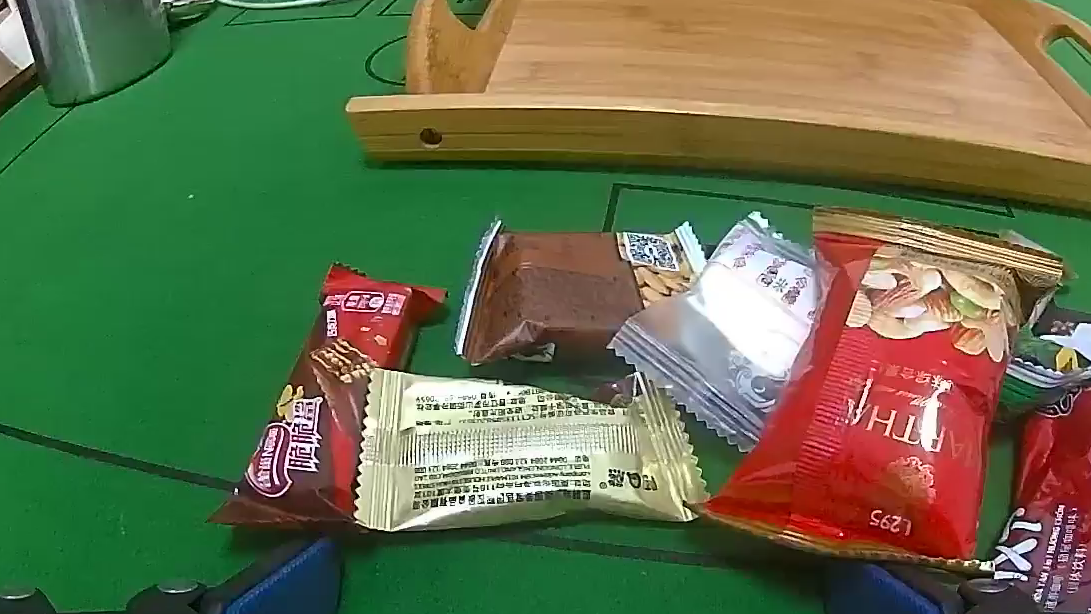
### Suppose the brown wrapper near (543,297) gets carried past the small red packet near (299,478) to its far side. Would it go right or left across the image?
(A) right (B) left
(B)

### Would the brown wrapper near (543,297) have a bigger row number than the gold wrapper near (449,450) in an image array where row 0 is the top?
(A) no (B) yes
(A)

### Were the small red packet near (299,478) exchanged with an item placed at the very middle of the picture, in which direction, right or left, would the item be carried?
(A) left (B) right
(A)

